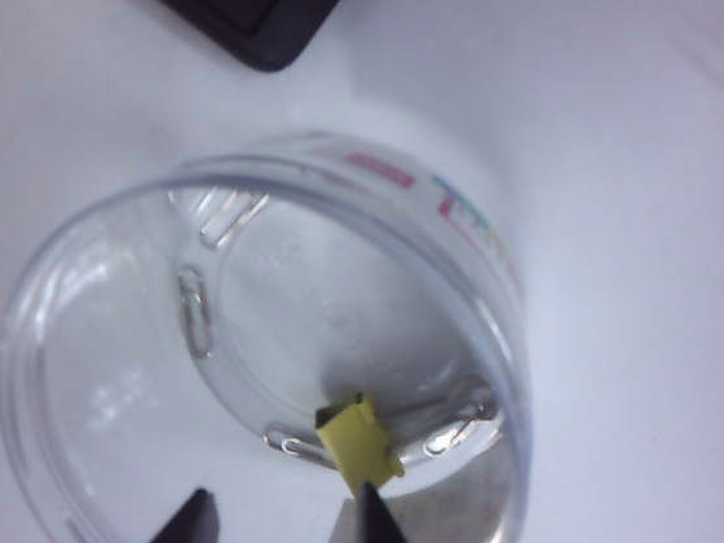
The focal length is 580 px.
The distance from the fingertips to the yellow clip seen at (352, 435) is 6.4 cm.
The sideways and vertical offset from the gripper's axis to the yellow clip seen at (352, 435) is 1.1 cm right and 3.6 cm down.
